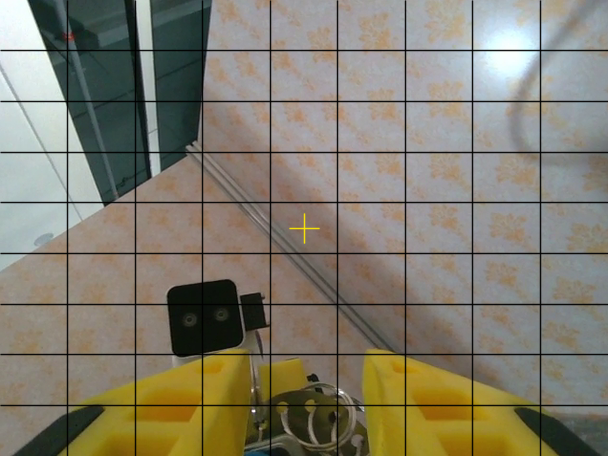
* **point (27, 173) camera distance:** 2.2 m
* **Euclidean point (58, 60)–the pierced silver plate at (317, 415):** 2.6 m
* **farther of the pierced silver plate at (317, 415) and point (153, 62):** point (153, 62)
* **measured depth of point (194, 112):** 3.4 m
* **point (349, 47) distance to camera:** 0.5 m
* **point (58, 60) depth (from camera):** 2.1 m
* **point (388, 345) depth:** 0.9 m
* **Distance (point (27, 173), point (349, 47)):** 2.3 m
